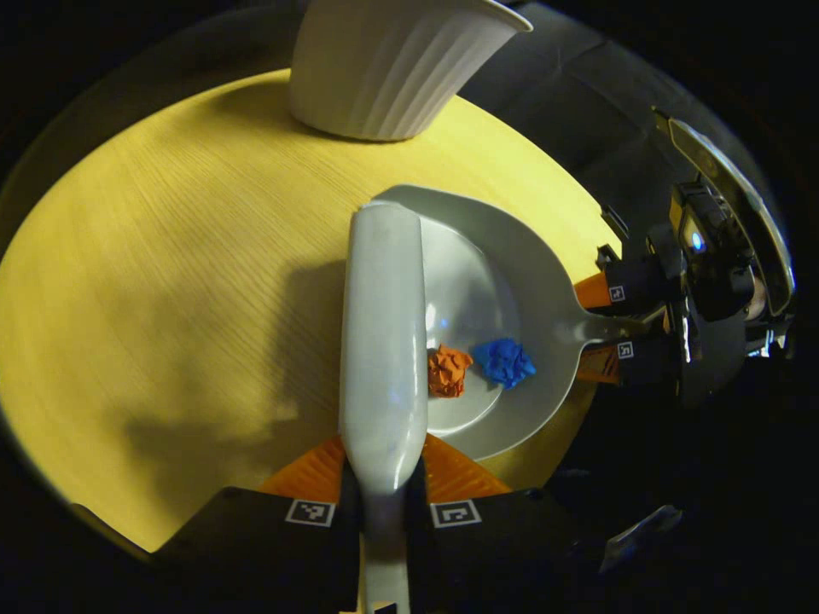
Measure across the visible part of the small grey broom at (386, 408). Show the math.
Actual size ≈ 3.6 cm
Edges: (340, 407), (427, 409)
Apparent size = √((427 - 340)² + (409 - 407)²) = 87 px
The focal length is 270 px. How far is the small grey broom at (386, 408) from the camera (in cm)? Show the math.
Distance from the camera = focal length × actual size / apparent size = 270 × 3.6 / 87 = 11.2 cm
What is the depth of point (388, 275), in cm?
12.2
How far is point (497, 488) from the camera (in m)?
0.08
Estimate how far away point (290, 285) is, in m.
0.19
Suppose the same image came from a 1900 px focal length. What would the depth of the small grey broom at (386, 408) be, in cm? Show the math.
Distance from the camera = focal length × actual size / apparent size = 1900 × 3.6 / 87 = 78.6 cm
